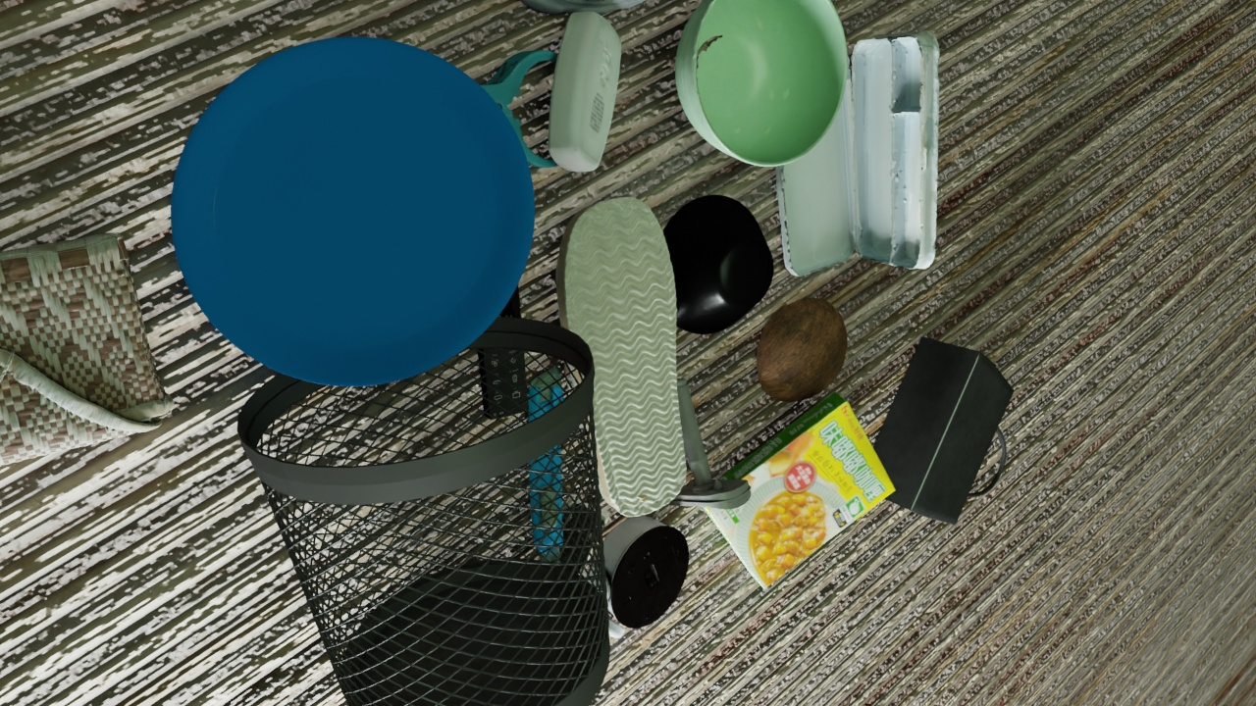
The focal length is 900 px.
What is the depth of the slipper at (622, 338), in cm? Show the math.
Edges: (612, 197), (632, 518)
Physical span across the line of sight ≈ 26.5 cm
Apparent span = √((632 − 612)² + (518 − 197)²) = 322 px
Distance = focal length × physical span ÷ apparent span = 900 × 26.5 ÷ 322 = 74.1 cm
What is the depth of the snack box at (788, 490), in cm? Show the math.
Edges: (727, 542), (867, 435)
Physical span across the line of sight ≈ 17.1 cm
Apparent span = √((867 − 727)² + (542 − 435)²) = 176 px
Distance = focal length × physical span ÷ apparent span = 900 × 17.1 ÷ 176 = 87.4 cm
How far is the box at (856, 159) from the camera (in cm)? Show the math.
Edges: (868, 38), (868, 259)
Physical span across the line of sight ≈ 19.6 cm
Apparent span = 259 − 38 = 221 px
Distance = focal length × physical span ÷ apparent span = 900 × 19.6 ÷ 221 = 79.8 cm
